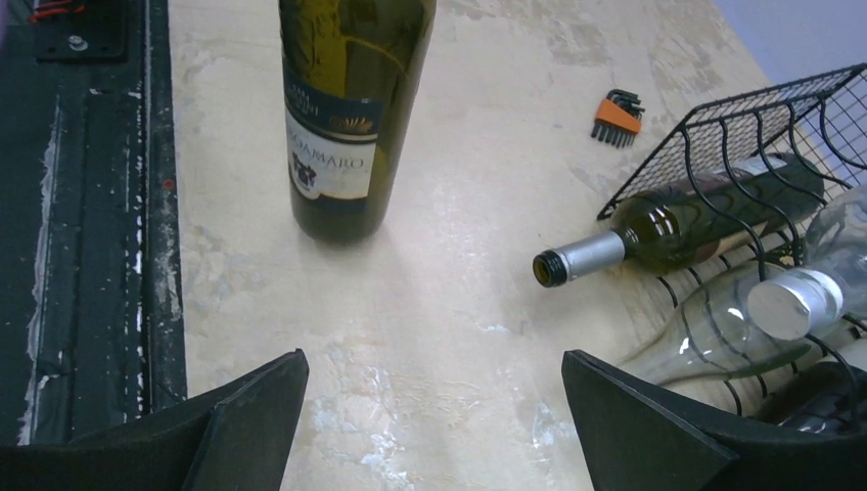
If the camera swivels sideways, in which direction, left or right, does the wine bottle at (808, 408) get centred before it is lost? Right.
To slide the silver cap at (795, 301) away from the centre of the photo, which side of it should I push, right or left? Left.
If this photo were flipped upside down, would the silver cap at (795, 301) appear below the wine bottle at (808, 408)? Yes.
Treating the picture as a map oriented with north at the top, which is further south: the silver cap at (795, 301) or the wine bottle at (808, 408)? The wine bottle.
